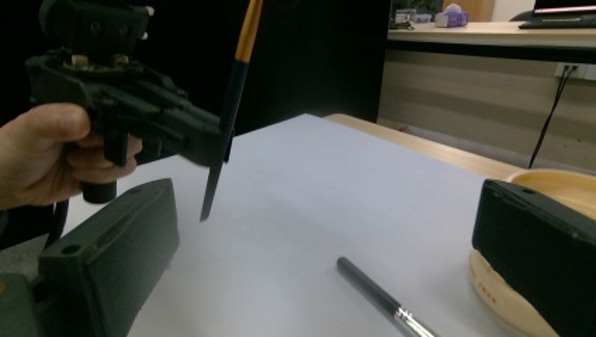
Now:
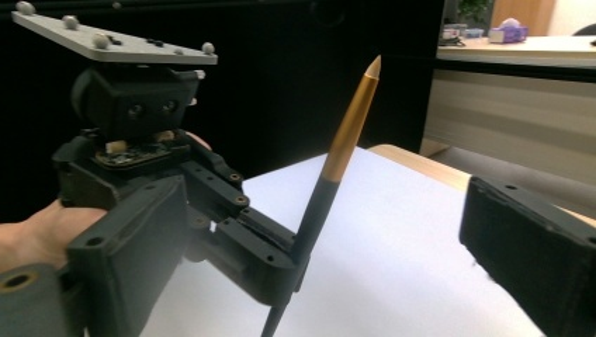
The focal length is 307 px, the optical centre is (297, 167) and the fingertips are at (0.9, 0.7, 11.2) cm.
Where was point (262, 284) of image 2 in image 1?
[198, 149]
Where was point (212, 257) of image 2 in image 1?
[161, 134]
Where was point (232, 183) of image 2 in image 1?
[179, 95]
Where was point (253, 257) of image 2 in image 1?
[189, 127]
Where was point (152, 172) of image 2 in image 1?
[112, 83]
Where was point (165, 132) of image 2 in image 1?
[121, 55]
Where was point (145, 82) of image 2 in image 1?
[105, 5]
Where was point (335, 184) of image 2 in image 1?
[244, 65]
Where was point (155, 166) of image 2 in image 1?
[114, 79]
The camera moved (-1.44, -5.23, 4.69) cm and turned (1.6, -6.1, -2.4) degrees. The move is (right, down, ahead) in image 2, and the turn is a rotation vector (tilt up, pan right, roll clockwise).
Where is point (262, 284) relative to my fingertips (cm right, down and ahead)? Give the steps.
Match in image 1: (198, 149)
Lens distortion: small
Without the rotation = (198, 149) rotated by (-1.6, 6.1, 2.4) degrees = (234, 155)
Shift in y = 155 - 284 = -129 px
Pixels from centre = 155 - 167 = -12 px
Depth = (focal length * move down - pixels from centre * move ahead) / shift = (307 * (-5.23) - (-12) * 4.69) / (-129) = (-1605.61 - (-56.28)) / (-129) = -1549.33 / (-129) = 12.0 cm
Right of the camera = (x - centre x) * depth / focal length = (262 - 297) * 12.0 / 307 = -1.4 cm
Down from the camera = (y - centre y) * depth / focal length = (284 - 167) * 12.0 / 307 = 4.6 cm
From the fingertips = (right, down, depth) - fingertips = (-1.4, 4.6, 12.0) - (0.9, 0.7, 11.2) = (-2.3, 3.9, 0.8) cm
Is that point where the fingertips would close? no
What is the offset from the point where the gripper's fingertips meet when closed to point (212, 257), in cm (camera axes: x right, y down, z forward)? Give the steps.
Match in image 1: (161, 134)
Lens distortion: small
Without the rotation = (161, 134) rotated by (-1.6, 6.1, 2.4) degrees = (200, 139)
Shift in y = 139 - 257 = -118 px
Pixels from centre = 139 - 167 = -28 px
Depth = (focal length * move down - pixels from centre * move ahead) / shift = (307 * (-5.23) - (-28) * 4.69) / (-118) = (-1605.61 - (-131.32)) / (-118) = -1474.29 / (-118) = 12.5 cm
Right of the camera = (x - centre x) * depth / focal length = (212 - 297) * 12.5 / 307 = -3.5 cm
Down from the camera = (y - centre y) * depth / focal length = (257 - 167) * 12.5 / 307 = 3.7 cm
From the fingertips = (right, down, depth) - fingertips = (-3.5, 3.7, 12.5) - (0.9, 0.7, 11.2) = (-4.4, 3.0, 1.3) cm
Is that point where the fingertips would close? no
